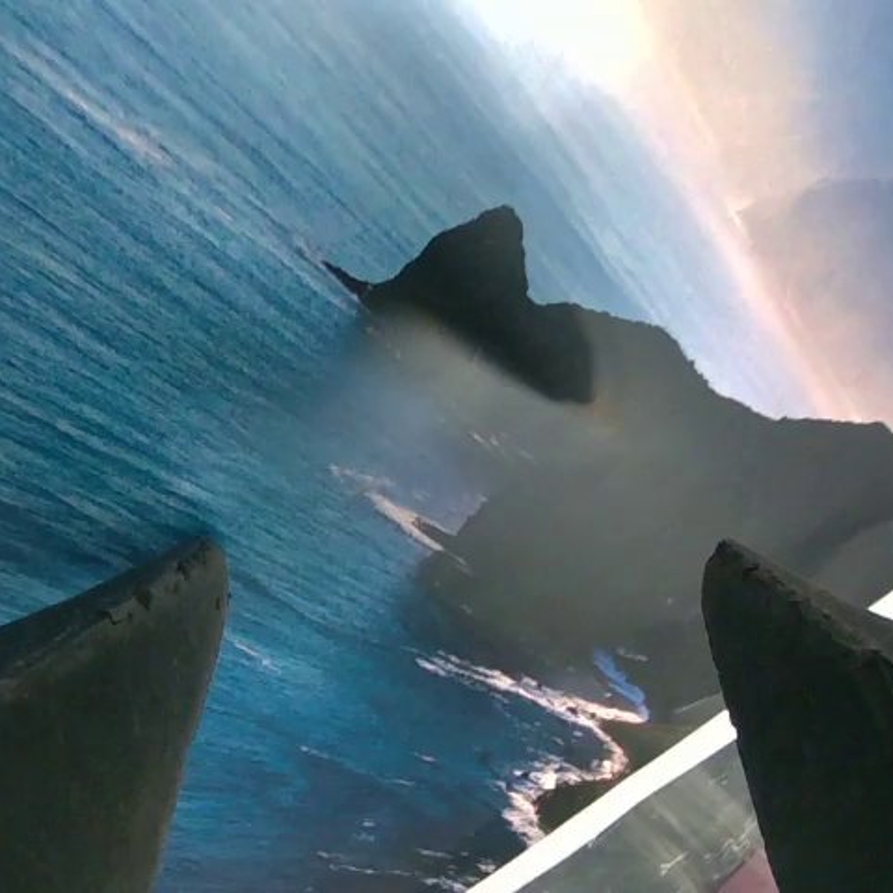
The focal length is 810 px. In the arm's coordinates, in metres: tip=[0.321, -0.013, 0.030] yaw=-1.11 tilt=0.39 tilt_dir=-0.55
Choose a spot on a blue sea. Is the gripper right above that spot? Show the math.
Blue sea: at (38, 380)
Spot straight below the gripper: (439, 501)
Gap right in the picture ~ -0.061 m
Gap up in the picture ~ 0.043 m
Picture right, in the arm's axes = (cos(yaw), sin(yaw)) = (cos(-1.11), sin(-1.11)) = (0.445, -0.896)
Picture up, in the arm's axes = (-sin(yaw), cos(yaw)) = (0.896, 0.445)
Move = gap right * picture right + gap up * picture up = -0.061 * (0.445, -0.896) + 0.043 * (0.896, 0.445) = (0.011, 0.074) m
New position = tip + move = (0.321, -0.013) + (0.011, 0.074) = (0.332, 0.061) m
Distance to move = sqrt(0.011**2 + 0.074**2) = 0.075 m
Lined up (within 0.02 m)? 0.075 >= 0.02, so no
